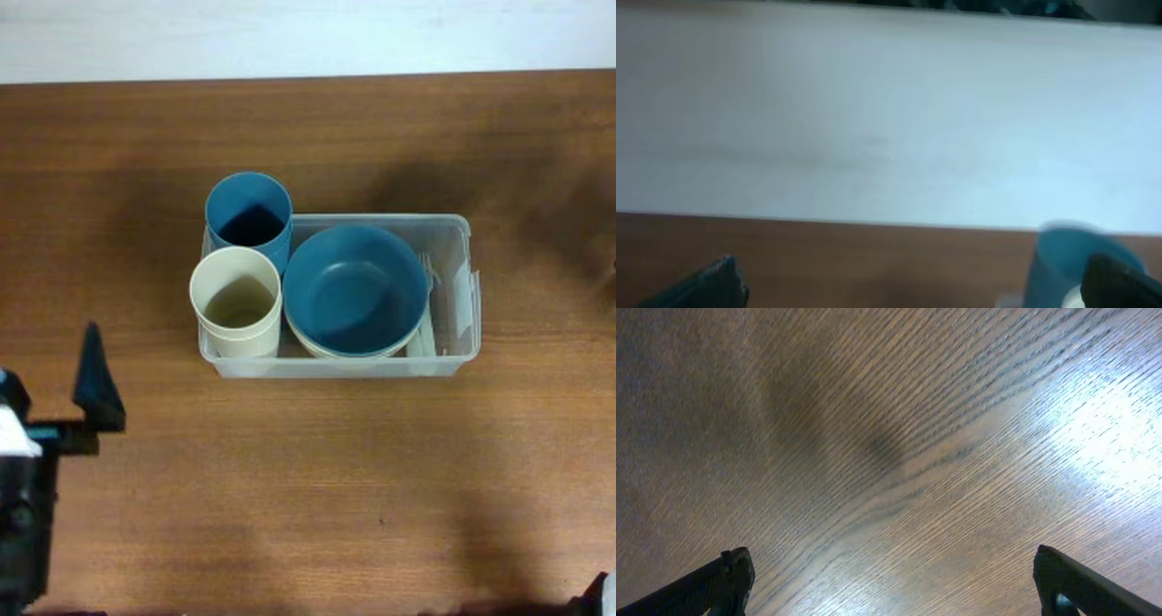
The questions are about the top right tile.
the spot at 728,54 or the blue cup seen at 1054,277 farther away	spot at 728,54
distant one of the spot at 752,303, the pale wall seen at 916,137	pale wall seen at 916,137
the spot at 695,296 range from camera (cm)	7.8
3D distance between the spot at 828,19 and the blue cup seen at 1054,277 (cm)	47.8
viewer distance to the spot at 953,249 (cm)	61.4
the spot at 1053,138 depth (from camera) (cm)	61.2
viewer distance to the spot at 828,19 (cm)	55.9
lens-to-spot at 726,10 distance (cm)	56.2
